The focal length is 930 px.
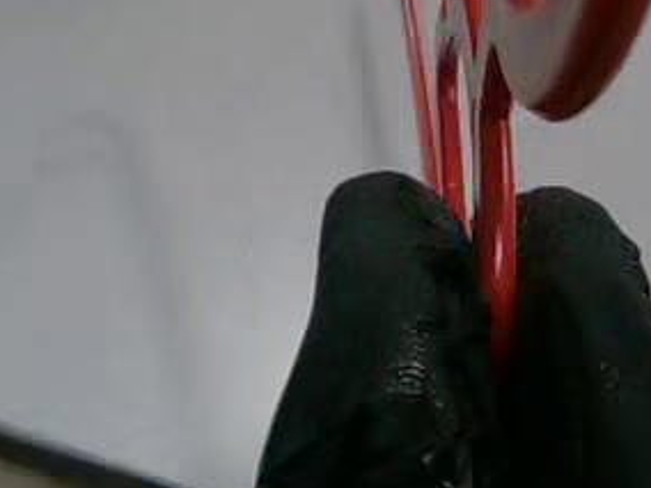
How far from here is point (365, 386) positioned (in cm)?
6.4

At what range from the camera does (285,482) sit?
6.4cm

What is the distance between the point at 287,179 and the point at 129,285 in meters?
0.054

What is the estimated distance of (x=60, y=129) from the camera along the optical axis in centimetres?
30.0

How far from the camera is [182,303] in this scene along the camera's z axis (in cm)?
23.6

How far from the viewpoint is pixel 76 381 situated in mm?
223

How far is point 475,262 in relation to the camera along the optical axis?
7.8cm

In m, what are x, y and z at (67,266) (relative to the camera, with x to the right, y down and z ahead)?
(-0.066, 0.006, 0.251)

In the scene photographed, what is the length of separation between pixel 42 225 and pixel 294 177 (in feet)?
0.230

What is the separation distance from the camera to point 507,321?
0.074m

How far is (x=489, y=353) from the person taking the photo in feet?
0.231

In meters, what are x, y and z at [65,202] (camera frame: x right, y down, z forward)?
(-0.073, -0.012, 0.272)

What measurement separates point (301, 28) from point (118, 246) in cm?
11.9

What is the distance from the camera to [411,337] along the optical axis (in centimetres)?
6.7

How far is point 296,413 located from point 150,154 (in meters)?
0.227

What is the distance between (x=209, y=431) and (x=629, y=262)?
0.145 metres

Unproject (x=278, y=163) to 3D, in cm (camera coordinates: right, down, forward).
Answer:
(-1.3, -2.3, 27.3)
